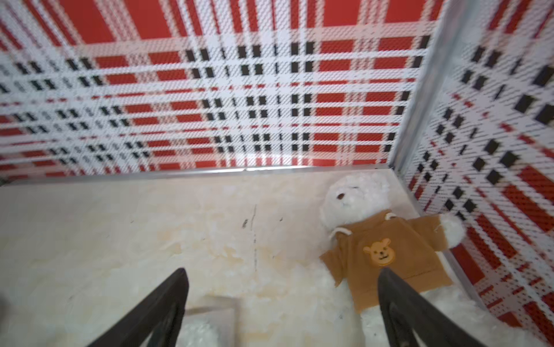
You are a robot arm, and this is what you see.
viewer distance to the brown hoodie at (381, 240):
11 in
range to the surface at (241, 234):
16 in
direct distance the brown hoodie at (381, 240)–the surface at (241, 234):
11 in
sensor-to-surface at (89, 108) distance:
18 in
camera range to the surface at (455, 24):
13 in
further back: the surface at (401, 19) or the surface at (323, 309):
the surface at (401, 19)
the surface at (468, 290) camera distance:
13 in
